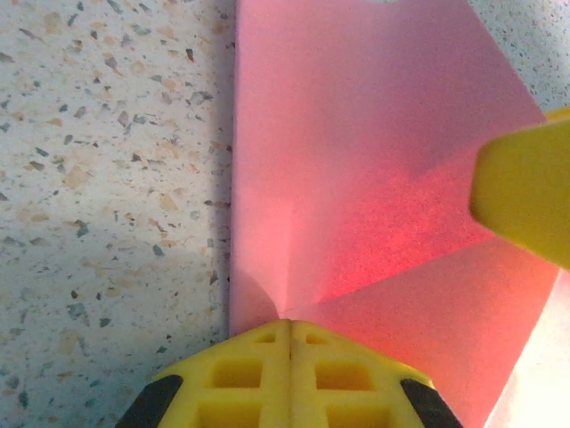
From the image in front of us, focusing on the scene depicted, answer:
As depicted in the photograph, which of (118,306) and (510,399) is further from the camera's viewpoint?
(510,399)

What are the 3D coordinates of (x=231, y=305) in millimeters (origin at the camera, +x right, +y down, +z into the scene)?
(-14, 24, 90)

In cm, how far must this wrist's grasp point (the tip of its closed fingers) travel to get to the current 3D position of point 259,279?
1.8

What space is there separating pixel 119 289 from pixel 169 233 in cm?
1.7

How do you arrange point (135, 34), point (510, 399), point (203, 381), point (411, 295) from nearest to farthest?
point (203, 381) < point (135, 34) < point (411, 295) < point (510, 399)

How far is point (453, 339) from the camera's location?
12.6 centimetres

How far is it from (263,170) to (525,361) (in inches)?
5.94

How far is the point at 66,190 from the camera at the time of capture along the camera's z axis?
76 mm

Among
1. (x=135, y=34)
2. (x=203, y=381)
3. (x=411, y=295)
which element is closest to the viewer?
(x=203, y=381)

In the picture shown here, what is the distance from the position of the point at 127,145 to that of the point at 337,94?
0.220 ft

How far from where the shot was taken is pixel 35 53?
0.250 ft

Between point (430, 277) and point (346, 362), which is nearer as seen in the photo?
point (346, 362)

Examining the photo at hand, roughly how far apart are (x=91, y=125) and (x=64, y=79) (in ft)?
0.038

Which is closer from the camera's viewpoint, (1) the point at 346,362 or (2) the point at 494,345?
(1) the point at 346,362

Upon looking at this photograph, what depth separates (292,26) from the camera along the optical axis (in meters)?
0.108

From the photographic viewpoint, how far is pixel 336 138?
11.1 centimetres

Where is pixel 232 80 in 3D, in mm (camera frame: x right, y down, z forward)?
(-15, -38, 98)

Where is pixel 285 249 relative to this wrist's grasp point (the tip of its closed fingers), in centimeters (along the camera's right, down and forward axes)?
(-0.1, -2.4, 0.5)

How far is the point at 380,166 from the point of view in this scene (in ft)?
0.393

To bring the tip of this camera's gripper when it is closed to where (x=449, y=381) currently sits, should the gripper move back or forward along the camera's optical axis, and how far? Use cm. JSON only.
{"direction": "forward", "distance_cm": 3.1}

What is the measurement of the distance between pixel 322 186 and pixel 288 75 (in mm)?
36

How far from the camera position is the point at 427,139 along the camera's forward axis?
134 mm

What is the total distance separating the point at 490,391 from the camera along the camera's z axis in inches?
5.31

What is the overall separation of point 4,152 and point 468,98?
163 mm

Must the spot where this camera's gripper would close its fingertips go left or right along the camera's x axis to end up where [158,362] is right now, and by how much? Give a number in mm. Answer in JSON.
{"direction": "left", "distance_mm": 31}

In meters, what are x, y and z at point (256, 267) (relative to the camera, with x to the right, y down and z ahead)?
(-0.008, 0.015, 0.093)

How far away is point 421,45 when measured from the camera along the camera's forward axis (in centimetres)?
13.8
